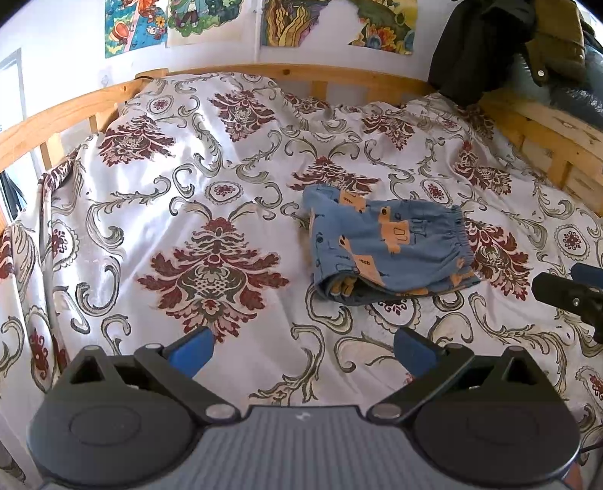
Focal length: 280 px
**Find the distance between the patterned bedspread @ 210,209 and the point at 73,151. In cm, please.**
27.9cm

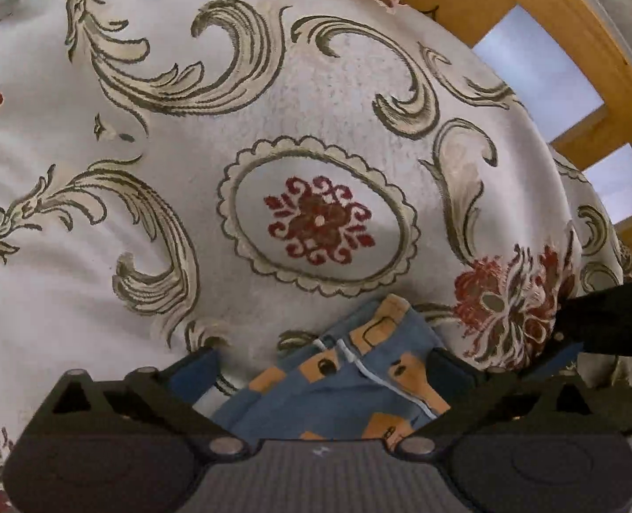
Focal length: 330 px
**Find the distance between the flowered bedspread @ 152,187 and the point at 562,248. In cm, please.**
24.1cm

